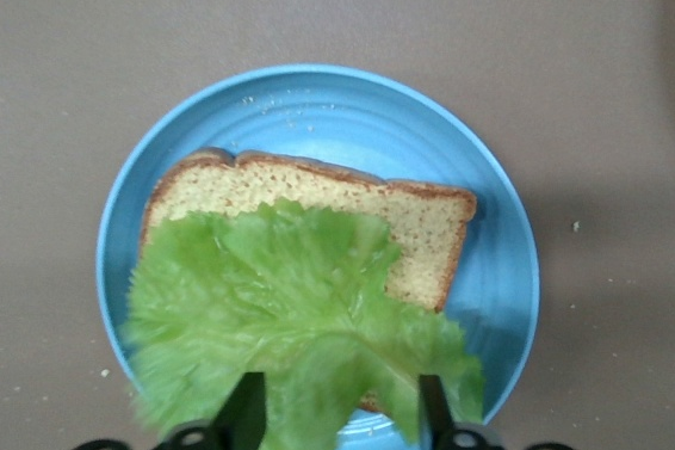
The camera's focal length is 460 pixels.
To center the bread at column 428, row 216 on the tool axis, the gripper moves 34 mm to the right and 62 mm up.
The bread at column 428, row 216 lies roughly 81 mm from the fingertips.
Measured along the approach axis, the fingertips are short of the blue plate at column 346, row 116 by 50 mm.
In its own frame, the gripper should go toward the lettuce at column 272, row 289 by 29 mm to the left and 36 mm up.
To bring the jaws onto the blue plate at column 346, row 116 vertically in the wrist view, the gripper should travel 105 mm up.
